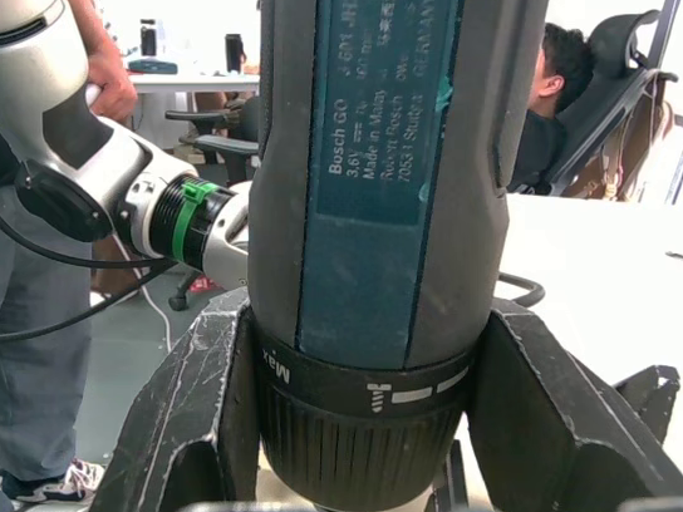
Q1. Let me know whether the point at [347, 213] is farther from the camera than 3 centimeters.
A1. yes

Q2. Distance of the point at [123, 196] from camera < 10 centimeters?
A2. no

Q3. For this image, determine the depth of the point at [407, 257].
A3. 6.3 centimeters

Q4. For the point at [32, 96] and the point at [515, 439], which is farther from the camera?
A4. the point at [32, 96]

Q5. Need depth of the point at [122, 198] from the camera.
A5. 29.2 centimeters

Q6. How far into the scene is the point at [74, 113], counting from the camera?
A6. 27.1 centimeters

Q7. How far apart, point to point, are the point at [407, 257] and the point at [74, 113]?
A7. 27.4 centimeters

